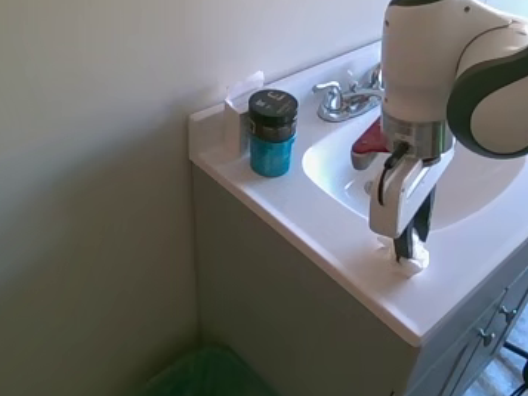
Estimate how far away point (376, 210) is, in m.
0.645
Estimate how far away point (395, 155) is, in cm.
63.2
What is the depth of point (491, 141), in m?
0.522
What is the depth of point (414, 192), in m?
0.673
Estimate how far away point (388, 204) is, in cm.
63.4
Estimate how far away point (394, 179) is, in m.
0.628
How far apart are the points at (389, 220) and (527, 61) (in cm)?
23.2
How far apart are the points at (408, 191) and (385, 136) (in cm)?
6.8
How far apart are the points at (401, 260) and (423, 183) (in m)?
0.123
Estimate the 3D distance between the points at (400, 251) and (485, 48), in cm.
29.9
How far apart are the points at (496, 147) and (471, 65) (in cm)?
8.1
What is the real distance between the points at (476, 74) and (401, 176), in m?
0.156
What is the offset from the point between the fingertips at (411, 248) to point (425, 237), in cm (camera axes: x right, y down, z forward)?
2.0, -1.5, 1.2
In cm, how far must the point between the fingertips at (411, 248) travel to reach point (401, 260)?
3.4
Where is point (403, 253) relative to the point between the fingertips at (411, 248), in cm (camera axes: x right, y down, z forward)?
-1.7, 0.2, -3.9
